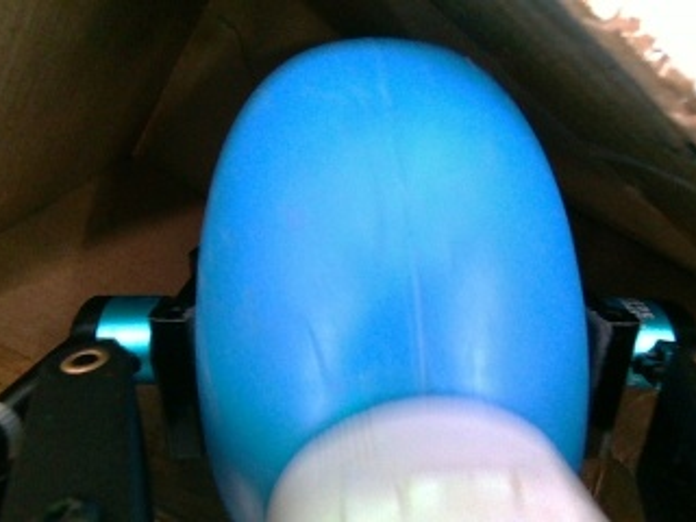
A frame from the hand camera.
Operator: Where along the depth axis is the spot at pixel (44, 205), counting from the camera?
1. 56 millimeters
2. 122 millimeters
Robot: 2.
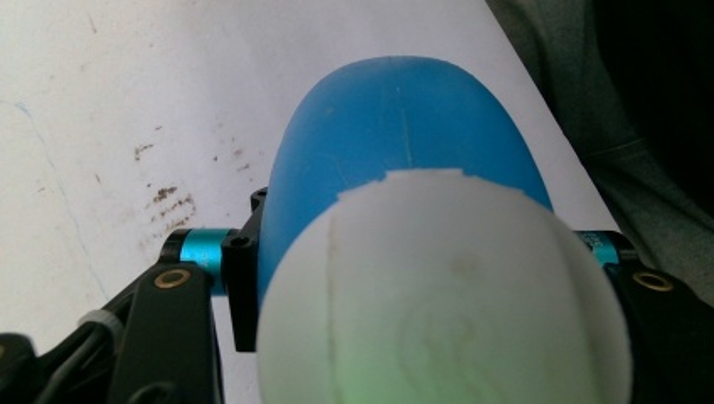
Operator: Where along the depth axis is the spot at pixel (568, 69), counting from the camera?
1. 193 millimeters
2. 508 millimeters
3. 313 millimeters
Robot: 3.
